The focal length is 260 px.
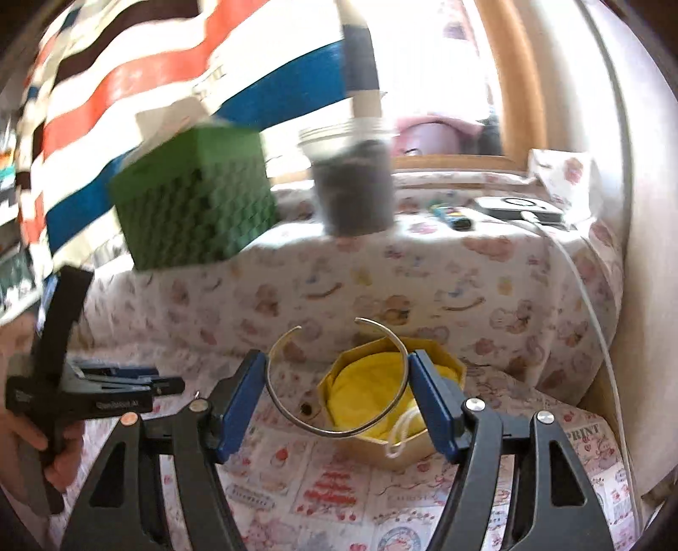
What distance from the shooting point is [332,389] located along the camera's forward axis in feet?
0.719

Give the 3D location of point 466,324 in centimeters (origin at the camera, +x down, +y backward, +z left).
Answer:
(3.7, -22.5, -12.4)

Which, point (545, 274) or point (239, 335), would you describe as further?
point (239, 335)

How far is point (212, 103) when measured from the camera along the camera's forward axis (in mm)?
263

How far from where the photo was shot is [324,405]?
19.3cm

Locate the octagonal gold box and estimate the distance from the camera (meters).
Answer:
(393,449), 0.140 meters

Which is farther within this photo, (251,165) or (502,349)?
(251,165)

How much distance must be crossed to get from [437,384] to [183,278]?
0.300m

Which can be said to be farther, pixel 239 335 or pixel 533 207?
pixel 239 335

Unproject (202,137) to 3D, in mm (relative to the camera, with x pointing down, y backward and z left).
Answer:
(-130, -179, 119)

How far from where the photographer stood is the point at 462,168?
29.1 centimetres

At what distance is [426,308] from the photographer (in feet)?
0.749

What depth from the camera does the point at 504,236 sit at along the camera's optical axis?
18.3 cm

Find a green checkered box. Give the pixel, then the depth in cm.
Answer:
[195, 204], 20.3 cm

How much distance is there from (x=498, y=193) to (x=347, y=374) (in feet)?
0.881

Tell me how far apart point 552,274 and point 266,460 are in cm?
29.8

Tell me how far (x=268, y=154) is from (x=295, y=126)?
6.0 cm

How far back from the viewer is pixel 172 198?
0.671 ft

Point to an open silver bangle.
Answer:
(339, 407)

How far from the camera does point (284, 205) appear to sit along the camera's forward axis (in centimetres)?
32.7
